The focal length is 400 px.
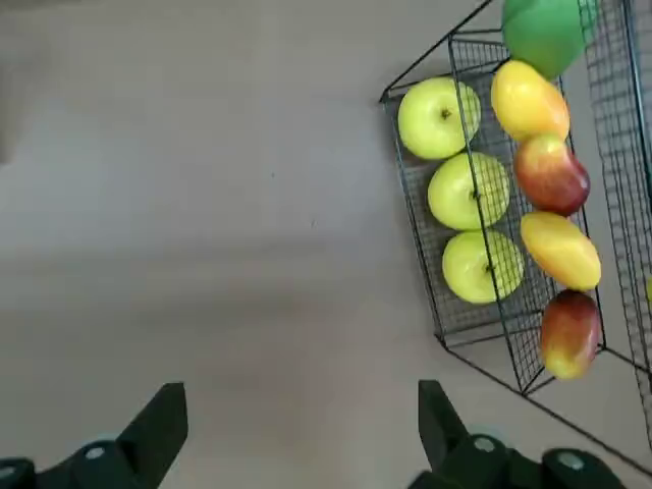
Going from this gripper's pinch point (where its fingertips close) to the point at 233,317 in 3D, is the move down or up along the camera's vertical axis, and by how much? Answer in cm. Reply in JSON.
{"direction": "down", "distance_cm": 6.4}

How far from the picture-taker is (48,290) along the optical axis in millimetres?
660

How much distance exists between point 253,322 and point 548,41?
0.543 metres

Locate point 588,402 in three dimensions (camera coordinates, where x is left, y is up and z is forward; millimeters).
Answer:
(-438, -263, 656)

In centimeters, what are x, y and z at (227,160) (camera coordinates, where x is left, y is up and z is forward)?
(15.9, 13.7, 63.0)

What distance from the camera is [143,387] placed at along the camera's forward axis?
674 millimetres

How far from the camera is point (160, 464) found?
0.386 feet

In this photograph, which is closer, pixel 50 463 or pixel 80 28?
pixel 80 28

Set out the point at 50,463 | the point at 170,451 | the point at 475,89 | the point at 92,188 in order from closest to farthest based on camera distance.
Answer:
the point at 170,451
the point at 475,89
the point at 92,188
the point at 50,463

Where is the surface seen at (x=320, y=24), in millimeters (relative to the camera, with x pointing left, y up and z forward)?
(11, 340, 602)

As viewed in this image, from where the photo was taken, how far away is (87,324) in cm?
66.5

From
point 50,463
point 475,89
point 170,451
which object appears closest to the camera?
point 170,451

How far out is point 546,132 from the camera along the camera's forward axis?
0.407 m

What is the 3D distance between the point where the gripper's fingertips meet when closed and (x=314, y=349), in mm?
517

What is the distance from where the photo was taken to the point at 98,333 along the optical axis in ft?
2.184

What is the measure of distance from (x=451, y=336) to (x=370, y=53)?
46.8 centimetres

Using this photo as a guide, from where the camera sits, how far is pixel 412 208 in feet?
2.053

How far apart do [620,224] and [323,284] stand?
0.480 metres

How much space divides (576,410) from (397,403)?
0.299 meters

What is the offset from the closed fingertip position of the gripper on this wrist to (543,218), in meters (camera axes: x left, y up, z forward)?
(-0.246, 0.085, 0.274)

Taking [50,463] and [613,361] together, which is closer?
[613,361]

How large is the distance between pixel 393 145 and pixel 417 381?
0.391 metres

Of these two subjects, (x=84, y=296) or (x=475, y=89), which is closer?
(x=475, y=89)

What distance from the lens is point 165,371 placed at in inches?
26.36

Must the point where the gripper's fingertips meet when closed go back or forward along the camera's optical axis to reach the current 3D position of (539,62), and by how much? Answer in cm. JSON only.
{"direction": "forward", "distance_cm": 23.1}

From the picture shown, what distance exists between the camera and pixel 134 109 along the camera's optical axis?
2.050 feet

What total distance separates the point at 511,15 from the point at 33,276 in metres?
0.775
